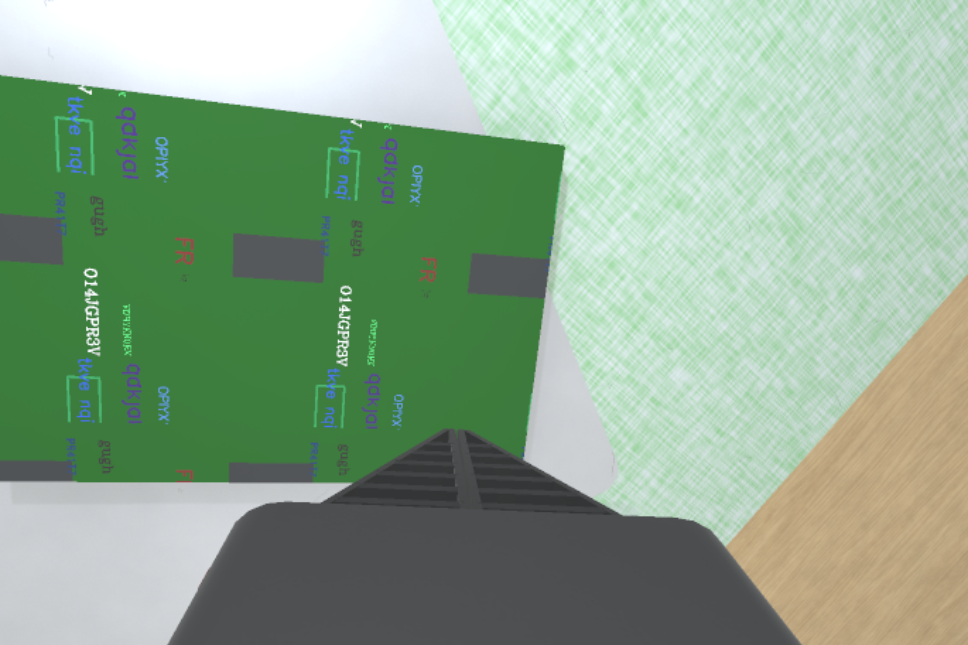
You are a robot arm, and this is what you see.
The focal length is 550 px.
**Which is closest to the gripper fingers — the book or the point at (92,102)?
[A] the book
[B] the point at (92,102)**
A

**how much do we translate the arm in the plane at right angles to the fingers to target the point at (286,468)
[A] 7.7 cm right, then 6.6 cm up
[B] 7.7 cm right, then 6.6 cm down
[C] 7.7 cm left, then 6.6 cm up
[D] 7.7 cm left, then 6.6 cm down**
D

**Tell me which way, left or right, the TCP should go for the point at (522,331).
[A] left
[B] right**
B

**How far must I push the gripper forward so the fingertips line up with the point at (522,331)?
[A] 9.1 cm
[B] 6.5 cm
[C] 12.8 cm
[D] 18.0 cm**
C

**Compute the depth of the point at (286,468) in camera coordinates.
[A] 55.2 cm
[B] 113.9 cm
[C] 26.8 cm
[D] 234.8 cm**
C

